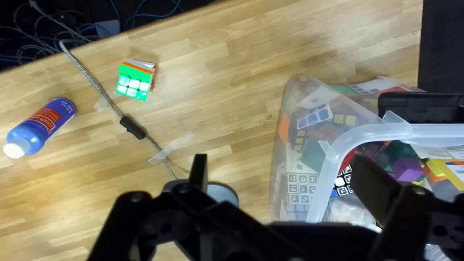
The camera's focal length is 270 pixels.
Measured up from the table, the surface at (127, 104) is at 0 mm.
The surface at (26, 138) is 141 mm above the table.
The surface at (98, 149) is 0 mm above the table.
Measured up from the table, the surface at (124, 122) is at 15 mm.
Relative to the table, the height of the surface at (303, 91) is 71 mm.
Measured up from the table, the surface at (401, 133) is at 289 mm.
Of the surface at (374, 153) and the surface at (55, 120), the surface at (55, 120) is lower.
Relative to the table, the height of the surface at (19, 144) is 155 mm.
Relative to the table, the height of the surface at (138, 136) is 17 mm.
